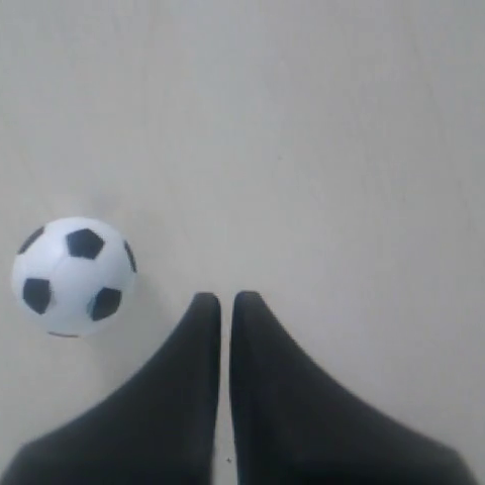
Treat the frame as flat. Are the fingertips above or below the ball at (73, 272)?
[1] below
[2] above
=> 1
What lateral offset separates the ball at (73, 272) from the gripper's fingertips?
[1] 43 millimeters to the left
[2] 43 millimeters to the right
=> 1
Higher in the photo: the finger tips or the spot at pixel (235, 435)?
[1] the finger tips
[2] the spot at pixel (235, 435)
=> 1
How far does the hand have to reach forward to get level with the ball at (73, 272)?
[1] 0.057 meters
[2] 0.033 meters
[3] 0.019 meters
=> 3
